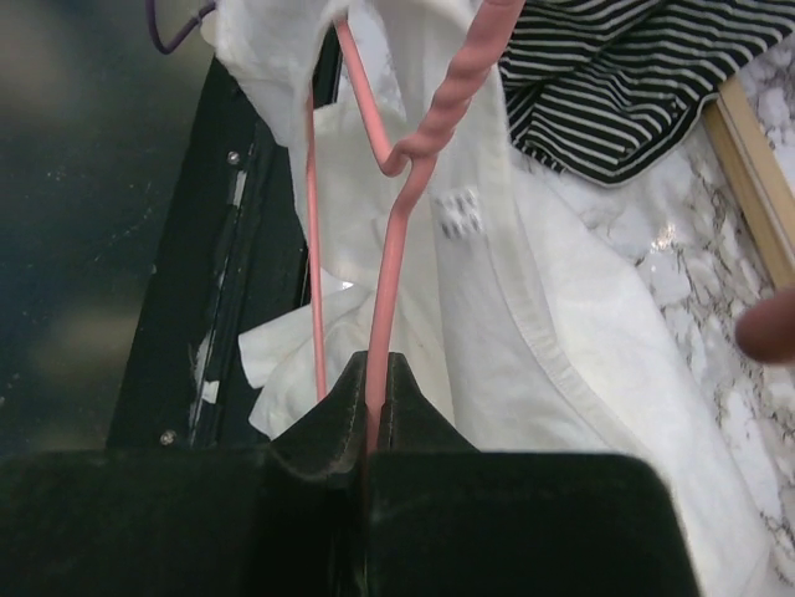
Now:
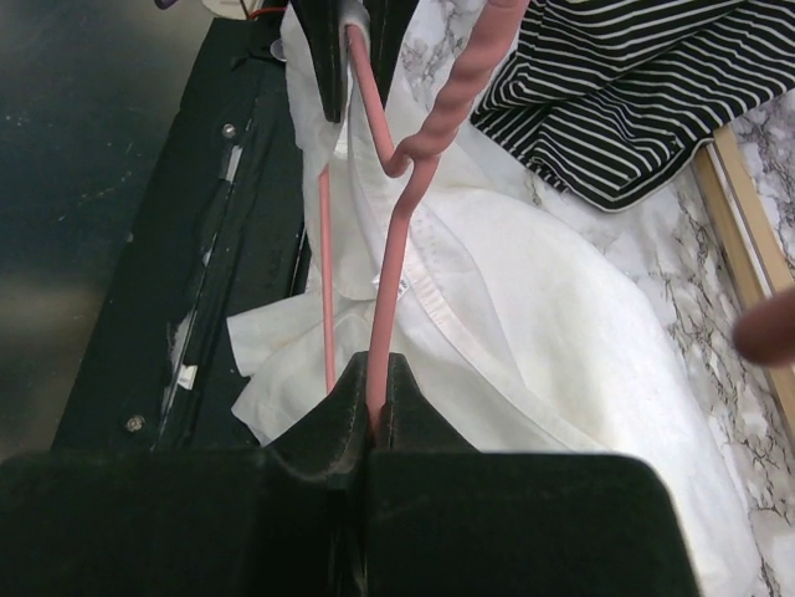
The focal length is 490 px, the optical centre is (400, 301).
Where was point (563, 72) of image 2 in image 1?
[547, 50]
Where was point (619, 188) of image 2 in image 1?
[617, 162]
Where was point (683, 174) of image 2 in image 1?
[694, 135]
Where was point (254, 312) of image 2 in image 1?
[262, 327]
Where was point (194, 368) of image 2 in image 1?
[216, 384]
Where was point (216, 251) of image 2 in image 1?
[229, 273]
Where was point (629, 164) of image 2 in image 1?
[625, 136]
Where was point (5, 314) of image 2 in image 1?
[57, 349]
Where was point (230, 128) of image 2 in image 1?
[234, 155]
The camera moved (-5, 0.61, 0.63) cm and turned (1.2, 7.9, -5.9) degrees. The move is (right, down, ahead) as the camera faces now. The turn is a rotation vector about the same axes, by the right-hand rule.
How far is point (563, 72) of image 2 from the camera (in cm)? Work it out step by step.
Same point in image 1: (547, 50)
Lens distortion: small
Without the rotation = (547, 50) rotated by (-1.2, -7.9, 5.9) degrees = (498, 83)
Disparity in x = 498 - 563 = -65 px
Pixels from centre = 498 - 400 = 98 px
Depth = (focal length · move right - pixels from centre · move ahead) / disparity = (490 · (-5) - 98 · 0.63) / (-65) = (-2450 - 61.74) / (-65) = -2511.74 / (-65) = 38.6 cm
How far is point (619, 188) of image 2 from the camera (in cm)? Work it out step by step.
Same point in image 1: (617, 162)
Lens distortion: small
Without the rotation = (617, 162) rotated by (-1.2, -7.9, 5.9) degrees = (551, 198)
Disparity in x = 551 - 619 = -68 px
Pixels from centre = 551 - 400 = 151 px
Depth = (focal length · move right - pixels from centre · move ahead) / disparity = (490 · (-5) - 151 · 0.63) / (-68) = (-2450 - 95.13) / (-68) = -2545.13 / (-68) = 37.4 cm
